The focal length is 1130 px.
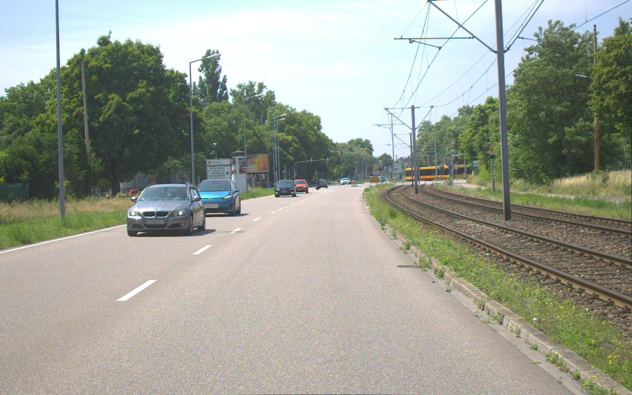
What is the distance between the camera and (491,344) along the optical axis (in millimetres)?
10264

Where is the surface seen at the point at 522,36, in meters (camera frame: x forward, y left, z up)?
(36.25, -6.71, 5.01)

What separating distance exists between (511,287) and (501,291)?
62cm

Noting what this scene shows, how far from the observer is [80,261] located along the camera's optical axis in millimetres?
20481

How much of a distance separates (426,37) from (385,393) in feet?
95.2

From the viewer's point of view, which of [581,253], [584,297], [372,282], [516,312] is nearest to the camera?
[516,312]

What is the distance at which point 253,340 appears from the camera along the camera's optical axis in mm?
10542

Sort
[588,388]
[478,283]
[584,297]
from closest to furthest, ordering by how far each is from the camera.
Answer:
[588,388]
[584,297]
[478,283]

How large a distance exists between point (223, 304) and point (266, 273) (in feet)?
14.6

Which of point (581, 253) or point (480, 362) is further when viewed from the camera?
point (581, 253)

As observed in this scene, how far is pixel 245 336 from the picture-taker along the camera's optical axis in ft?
35.0

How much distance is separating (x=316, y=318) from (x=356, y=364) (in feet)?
9.61

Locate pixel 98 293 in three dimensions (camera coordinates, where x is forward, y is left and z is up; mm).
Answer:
(14713, 2814, -1297)

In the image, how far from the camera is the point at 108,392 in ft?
25.8

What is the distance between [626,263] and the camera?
18.7 metres

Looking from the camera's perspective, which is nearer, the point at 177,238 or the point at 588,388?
the point at 588,388

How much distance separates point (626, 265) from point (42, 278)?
30.3ft

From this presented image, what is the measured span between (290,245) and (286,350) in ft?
48.4

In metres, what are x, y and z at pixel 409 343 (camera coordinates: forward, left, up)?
(10.36, -0.88, -1.37)

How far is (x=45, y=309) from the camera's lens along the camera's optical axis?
13029 millimetres

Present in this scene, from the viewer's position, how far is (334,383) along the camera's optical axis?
27.5ft

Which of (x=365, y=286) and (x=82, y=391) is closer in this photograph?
(x=82, y=391)

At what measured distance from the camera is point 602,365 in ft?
28.9
